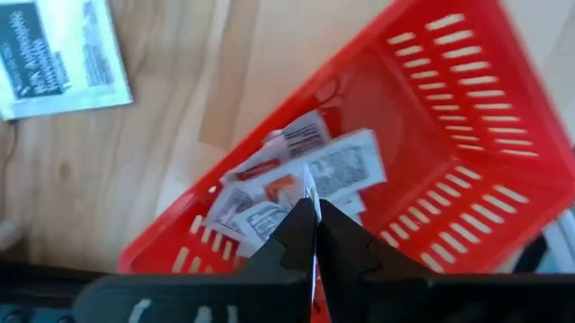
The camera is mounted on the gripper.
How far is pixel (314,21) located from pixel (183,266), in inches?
5in
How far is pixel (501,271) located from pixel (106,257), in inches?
10in
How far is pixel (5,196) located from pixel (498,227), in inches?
9in
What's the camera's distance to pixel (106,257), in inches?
6in
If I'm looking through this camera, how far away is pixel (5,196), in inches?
5in
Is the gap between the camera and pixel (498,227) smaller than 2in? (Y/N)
N
